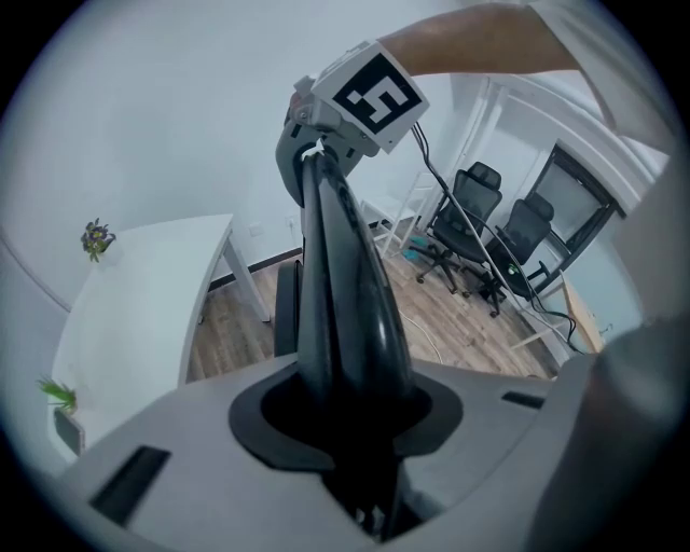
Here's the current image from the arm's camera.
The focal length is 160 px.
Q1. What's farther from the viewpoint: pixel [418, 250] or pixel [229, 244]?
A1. pixel [418, 250]

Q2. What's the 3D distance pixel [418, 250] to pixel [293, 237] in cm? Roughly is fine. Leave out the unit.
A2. 127

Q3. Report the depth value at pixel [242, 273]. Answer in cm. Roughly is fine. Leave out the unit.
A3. 62

